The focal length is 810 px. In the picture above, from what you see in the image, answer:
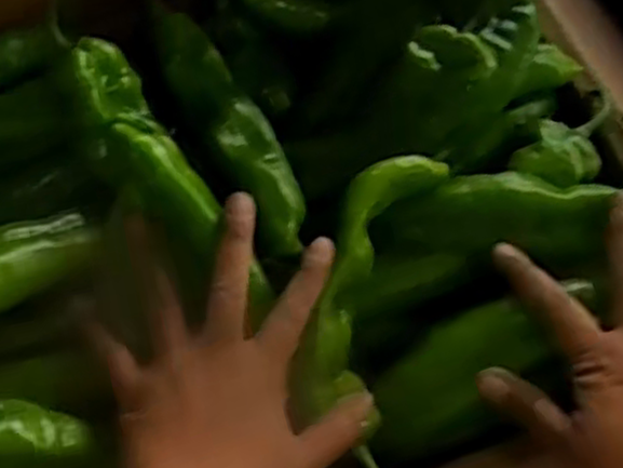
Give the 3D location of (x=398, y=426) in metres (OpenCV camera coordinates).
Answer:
(0.048, 0.108, 0.466)

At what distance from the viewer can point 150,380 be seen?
1.311ft

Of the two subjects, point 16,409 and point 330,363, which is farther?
point 330,363

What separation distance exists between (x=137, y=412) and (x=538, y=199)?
24.0 cm

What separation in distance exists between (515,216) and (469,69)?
84mm

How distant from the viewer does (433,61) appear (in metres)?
0.45

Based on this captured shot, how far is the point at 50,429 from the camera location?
1.271ft

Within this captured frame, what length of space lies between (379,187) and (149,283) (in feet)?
0.43

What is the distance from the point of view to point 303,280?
0.42m

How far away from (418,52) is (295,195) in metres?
0.10

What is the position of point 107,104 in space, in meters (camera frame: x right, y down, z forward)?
(-0.111, -0.071, 0.431)

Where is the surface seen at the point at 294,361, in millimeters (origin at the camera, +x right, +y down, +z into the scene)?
(-9, 65, 415)

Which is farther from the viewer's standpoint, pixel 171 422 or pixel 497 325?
pixel 497 325

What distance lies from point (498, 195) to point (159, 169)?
18.5cm

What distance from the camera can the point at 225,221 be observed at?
411mm

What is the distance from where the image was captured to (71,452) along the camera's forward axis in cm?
39.3

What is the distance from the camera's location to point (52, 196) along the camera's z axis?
0.45 meters

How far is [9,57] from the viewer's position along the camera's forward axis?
0.48 m

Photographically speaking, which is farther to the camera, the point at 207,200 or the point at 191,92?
the point at 191,92

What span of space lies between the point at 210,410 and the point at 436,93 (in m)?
0.21

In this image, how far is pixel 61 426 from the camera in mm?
393
